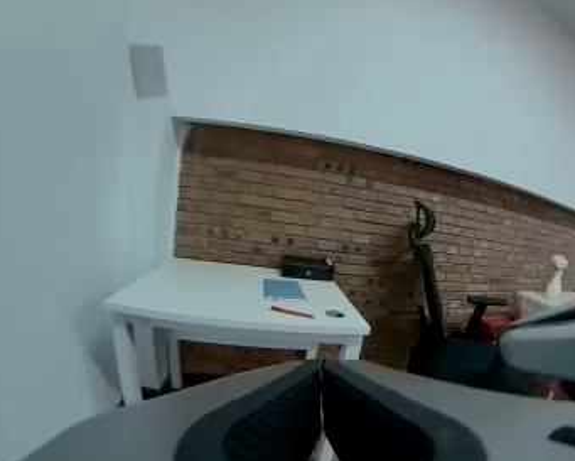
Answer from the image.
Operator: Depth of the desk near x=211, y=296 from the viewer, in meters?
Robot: 0.850 m
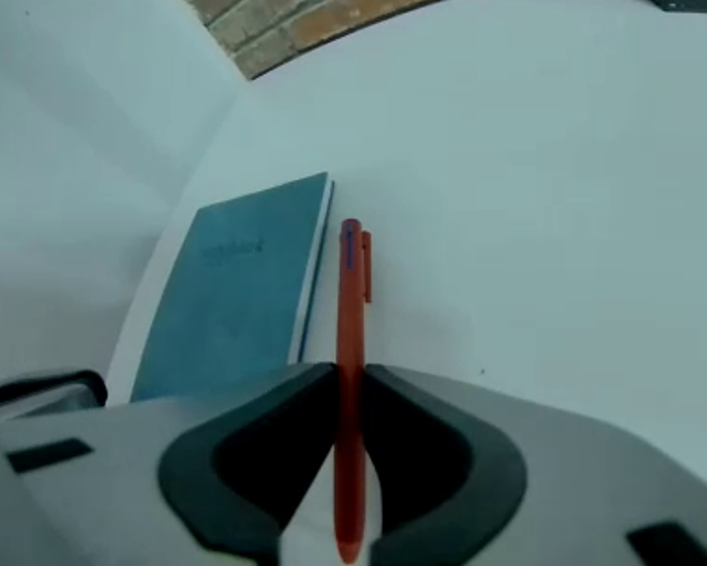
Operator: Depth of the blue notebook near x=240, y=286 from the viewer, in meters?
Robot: 0.170 m
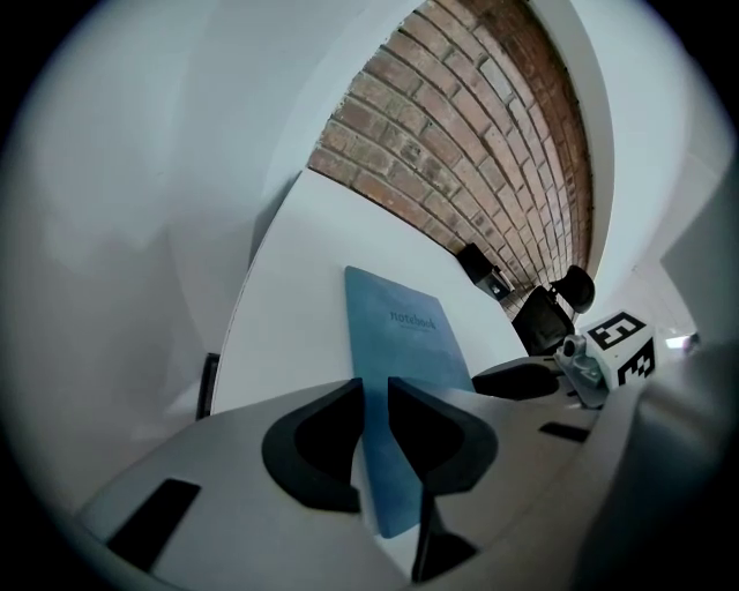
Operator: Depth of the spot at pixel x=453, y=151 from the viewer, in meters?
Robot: 0.331 m
